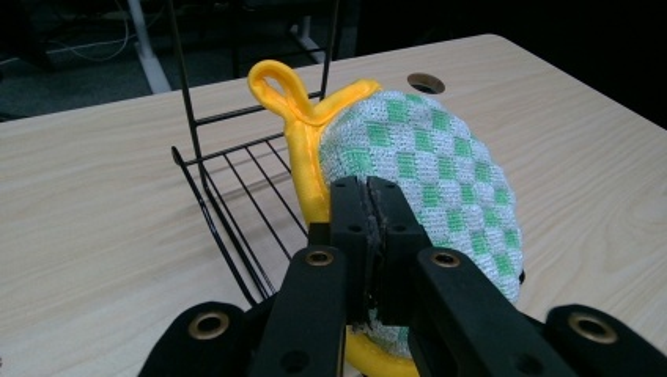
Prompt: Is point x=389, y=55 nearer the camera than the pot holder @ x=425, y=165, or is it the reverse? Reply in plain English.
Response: Point x=389, y=55 and the pot holder @ x=425, y=165 differ in depth, and the closer of them is the pot holder @ x=425, y=165.

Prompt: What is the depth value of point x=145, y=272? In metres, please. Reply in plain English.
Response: Point x=145, y=272 appears at a camera distance of 0.224 metres.

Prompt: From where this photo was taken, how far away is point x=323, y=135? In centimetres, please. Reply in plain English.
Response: Looking through the camera, point x=323, y=135 is about 13.3 centimetres away.

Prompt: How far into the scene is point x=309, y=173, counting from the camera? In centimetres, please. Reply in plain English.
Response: Measured from the camera, point x=309, y=173 is 12.3 centimetres away.

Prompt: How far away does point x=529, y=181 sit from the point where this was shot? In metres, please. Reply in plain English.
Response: From the viewpoint of this photo, point x=529, y=181 is 0.337 metres away.

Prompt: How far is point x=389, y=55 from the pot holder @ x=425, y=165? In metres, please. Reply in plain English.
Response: Between point x=389, y=55 and the pot holder @ x=425, y=165, the distance is 0.398 metres.

